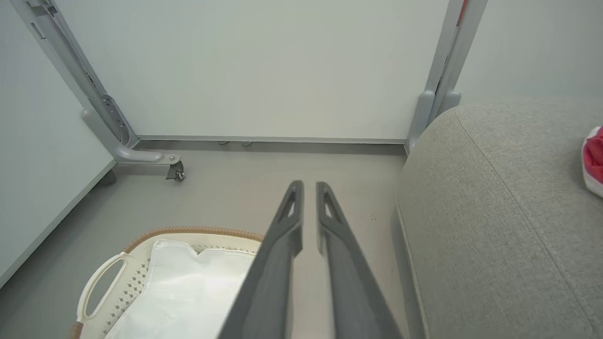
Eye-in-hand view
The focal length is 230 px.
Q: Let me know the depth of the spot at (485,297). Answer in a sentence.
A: From the lens, the spot at (485,297) is about 21.7 cm away.
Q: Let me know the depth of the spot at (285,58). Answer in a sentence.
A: From the lens, the spot at (285,58) is about 59.0 cm away.
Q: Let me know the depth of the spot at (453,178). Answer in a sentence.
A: From the lens, the spot at (453,178) is about 29.9 cm away.
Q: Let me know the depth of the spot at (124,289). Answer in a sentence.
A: From the lens, the spot at (124,289) is about 39.8 cm away.
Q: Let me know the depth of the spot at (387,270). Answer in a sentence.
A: From the lens, the spot at (387,270) is about 50.1 cm away.
